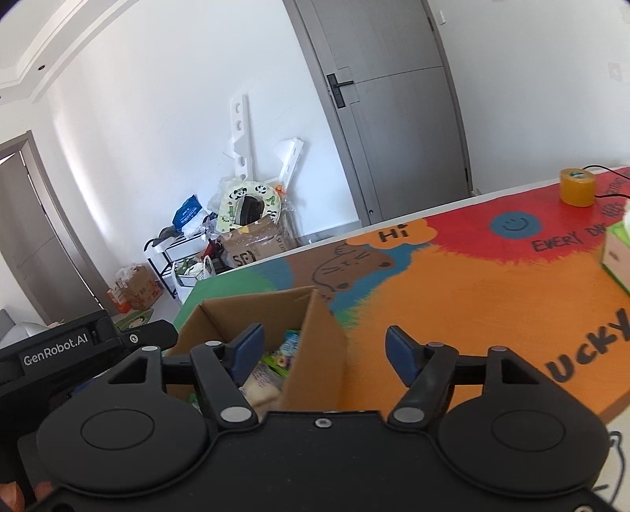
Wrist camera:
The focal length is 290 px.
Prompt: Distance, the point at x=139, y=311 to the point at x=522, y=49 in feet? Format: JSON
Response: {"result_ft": 10.2}

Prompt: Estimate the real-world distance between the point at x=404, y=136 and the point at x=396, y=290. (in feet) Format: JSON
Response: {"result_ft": 5.4}

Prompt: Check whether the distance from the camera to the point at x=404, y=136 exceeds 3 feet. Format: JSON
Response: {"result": true}

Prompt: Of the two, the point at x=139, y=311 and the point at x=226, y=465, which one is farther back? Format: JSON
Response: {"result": "point at x=139, y=311"}

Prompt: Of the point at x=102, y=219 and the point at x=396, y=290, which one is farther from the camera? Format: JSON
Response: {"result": "point at x=102, y=219"}

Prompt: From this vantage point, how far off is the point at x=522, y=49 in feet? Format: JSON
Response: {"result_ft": 2.4}

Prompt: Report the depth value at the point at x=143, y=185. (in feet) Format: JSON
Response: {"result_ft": 6.3}

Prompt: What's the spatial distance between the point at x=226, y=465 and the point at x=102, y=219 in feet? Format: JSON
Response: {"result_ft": 9.3}

